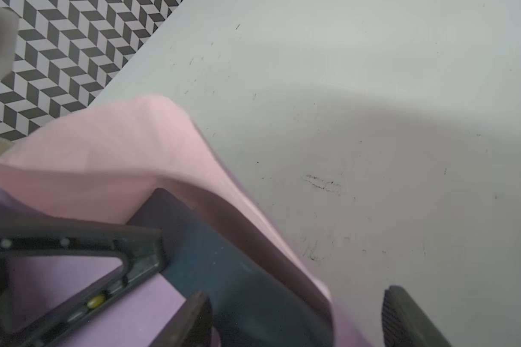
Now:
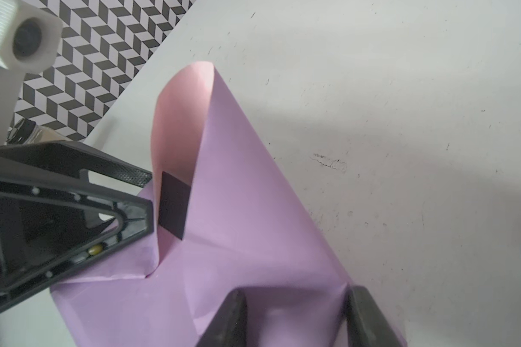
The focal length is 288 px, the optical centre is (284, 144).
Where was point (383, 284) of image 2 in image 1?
hidden
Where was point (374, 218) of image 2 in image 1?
[372, 245]
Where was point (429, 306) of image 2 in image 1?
hidden
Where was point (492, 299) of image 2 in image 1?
[501, 334]
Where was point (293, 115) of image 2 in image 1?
[282, 133]
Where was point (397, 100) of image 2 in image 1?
[391, 121]
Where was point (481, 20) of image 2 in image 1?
[470, 44]
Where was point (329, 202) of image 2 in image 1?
[324, 228]
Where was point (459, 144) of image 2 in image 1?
[457, 168]
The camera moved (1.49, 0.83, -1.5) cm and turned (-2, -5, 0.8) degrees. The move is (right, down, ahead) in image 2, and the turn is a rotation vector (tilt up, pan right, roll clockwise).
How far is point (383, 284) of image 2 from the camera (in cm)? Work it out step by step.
Same point in image 1: hidden, so can't triangulate
Depth by eye ≈ 19.9 cm
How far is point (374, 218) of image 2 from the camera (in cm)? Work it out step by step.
Same point in image 1: (372, 245)
Lens distortion: small, but non-square pixels can throw off triangulation
Depth by eye ≈ 22.6 cm
